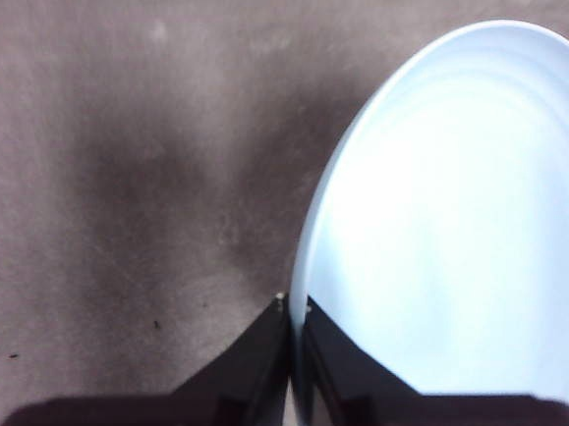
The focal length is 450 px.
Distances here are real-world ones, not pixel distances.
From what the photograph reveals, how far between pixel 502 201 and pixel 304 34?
0.714 ft

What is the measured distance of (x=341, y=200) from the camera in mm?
154

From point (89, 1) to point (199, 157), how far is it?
13.7 centimetres

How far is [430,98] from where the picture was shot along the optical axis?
0.17 metres

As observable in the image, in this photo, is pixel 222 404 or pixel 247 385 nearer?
pixel 222 404

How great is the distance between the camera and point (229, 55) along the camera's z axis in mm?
328

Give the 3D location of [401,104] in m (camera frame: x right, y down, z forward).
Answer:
(0.043, -0.040, 0.164)

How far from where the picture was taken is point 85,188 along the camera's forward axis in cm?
27.7

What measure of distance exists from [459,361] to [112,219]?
8.16 inches

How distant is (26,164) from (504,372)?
0.28m

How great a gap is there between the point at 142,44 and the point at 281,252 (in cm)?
17.5

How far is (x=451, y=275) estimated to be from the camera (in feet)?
0.60

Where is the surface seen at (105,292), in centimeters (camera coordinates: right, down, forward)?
(-10.3, 4.6, 26.1)

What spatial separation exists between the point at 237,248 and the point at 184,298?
0.04 m

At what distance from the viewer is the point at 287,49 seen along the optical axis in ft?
1.12

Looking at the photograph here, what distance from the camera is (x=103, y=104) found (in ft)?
0.97

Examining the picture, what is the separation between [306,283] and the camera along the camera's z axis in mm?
116

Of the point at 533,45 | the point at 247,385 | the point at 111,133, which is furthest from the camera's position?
the point at 111,133

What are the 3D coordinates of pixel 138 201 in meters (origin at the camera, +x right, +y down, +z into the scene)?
(-0.091, -0.007, 0.281)

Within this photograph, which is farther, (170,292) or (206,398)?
(170,292)

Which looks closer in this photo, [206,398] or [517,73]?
[206,398]

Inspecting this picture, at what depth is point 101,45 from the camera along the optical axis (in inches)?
12.16

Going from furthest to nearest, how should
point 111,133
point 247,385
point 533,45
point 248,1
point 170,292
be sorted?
point 248,1 > point 111,133 > point 170,292 > point 533,45 > point 247,385
